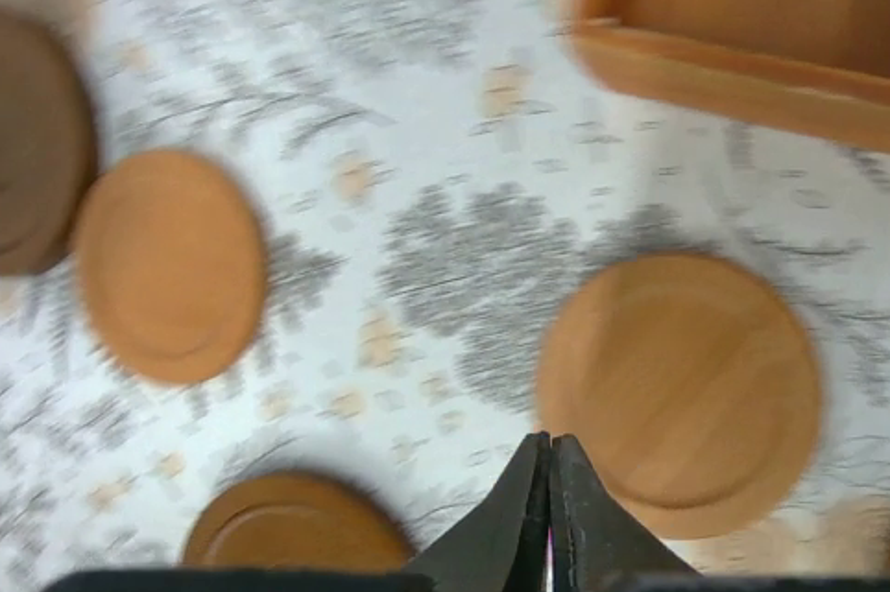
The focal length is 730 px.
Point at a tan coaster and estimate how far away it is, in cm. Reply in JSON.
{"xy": [678, 364], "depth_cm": 22.2}
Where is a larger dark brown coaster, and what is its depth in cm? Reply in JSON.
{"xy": [24, 115], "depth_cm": 28.2}
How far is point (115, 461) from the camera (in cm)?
29.9
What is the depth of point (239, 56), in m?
0.263
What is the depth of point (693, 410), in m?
0.222
